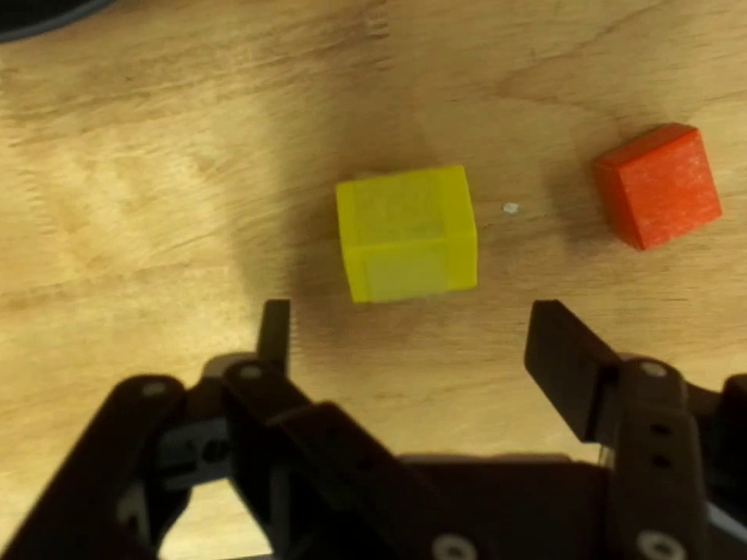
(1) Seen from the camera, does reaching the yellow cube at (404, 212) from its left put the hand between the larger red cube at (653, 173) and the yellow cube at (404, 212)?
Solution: No.
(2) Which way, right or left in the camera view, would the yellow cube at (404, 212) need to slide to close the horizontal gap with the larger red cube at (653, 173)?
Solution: Right.
